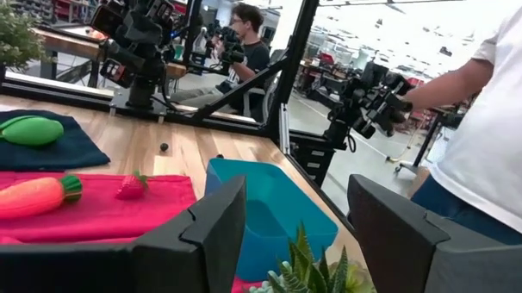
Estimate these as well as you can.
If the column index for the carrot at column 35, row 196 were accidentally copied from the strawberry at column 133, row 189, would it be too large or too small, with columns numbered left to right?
too large
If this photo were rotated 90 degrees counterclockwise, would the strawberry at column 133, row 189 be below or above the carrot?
above
